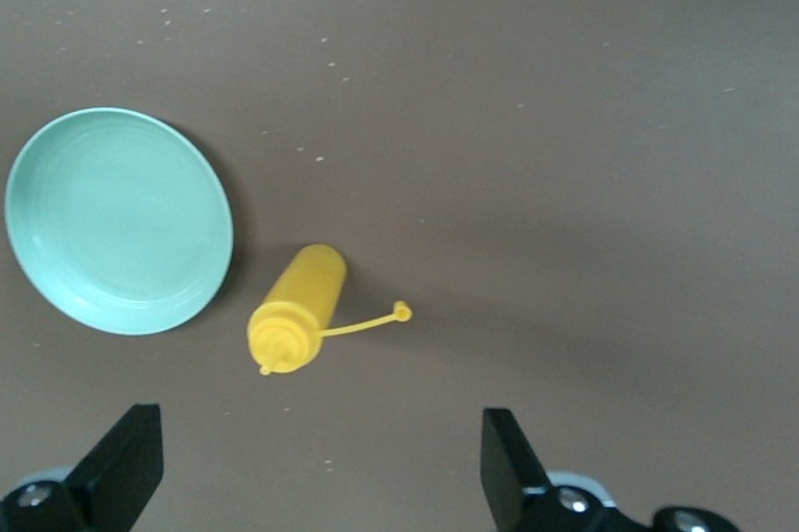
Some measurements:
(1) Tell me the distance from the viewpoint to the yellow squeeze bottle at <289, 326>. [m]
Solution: 0.341 metres.
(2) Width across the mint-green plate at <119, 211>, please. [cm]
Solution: 19.9 centimetres.
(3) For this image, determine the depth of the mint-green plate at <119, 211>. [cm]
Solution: 48.1 centimetres.
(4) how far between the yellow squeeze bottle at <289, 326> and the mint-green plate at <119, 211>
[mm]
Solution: 232 millimetres.
